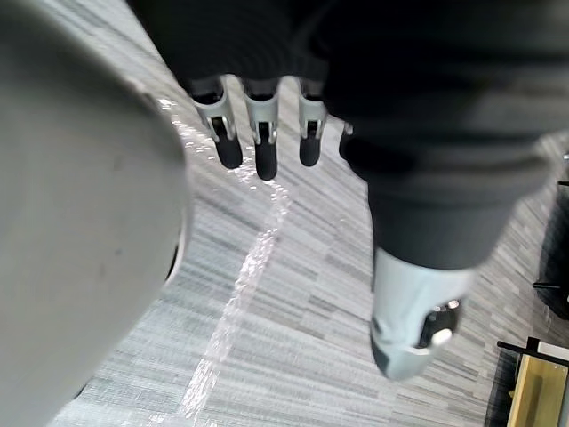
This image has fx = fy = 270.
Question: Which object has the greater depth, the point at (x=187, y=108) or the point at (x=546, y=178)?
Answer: The point at (x=187, y=108) is farther.

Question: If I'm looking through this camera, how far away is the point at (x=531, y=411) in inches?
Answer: 42.0 inches from the camera.

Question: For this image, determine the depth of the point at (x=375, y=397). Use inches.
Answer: 31.9 inches from the camera.

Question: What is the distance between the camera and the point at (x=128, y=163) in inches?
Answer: The point at (x=128, y=163) sits about 5.2 inches away.

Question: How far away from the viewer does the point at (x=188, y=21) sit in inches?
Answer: The depth is 2.8 inches.

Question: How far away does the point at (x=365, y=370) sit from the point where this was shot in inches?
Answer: I'd say 31.2 inches.

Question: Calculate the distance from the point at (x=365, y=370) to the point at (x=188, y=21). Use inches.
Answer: I get 35.5 inches.

